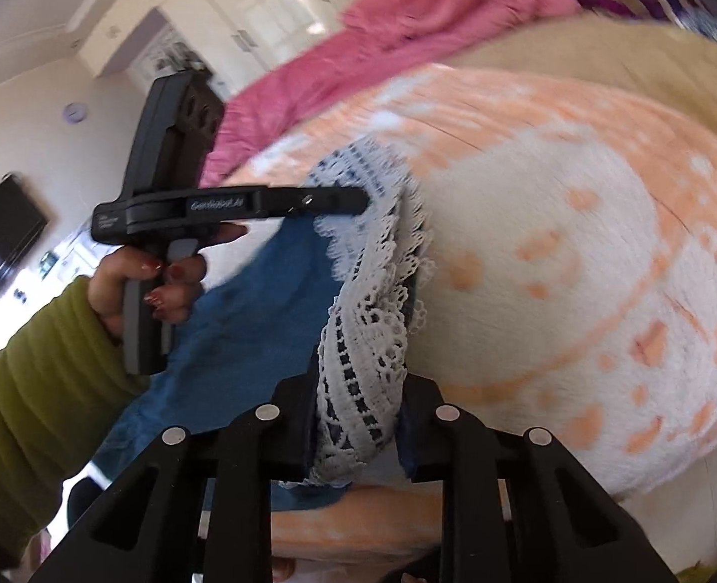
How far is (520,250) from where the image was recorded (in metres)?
0.148

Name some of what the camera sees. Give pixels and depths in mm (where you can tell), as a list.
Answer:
- blue pants (253, 303): 247 mm
- olive sleeve (19, 388)

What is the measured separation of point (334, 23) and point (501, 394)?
283.4 centimetres

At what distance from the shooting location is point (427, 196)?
229 mm

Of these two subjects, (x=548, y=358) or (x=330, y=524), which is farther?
(x=330, y=524)

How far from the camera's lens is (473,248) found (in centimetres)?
16.8

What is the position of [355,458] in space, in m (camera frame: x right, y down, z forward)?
(-0.001, 0.051, 0.084)

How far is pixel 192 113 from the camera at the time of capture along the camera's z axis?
147 mm

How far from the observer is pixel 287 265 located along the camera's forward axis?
9.62 inches

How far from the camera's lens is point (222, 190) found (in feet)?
0.422

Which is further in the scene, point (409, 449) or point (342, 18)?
point (342, 18)

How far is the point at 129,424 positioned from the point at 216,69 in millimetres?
2883

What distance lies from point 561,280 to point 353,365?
108 millimetres

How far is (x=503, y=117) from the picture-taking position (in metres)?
0.250

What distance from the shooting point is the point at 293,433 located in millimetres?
74

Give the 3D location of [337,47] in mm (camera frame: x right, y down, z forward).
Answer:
(-56, -686, 665)

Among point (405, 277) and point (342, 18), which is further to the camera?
point (342, 18)

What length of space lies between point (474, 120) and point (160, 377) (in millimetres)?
428
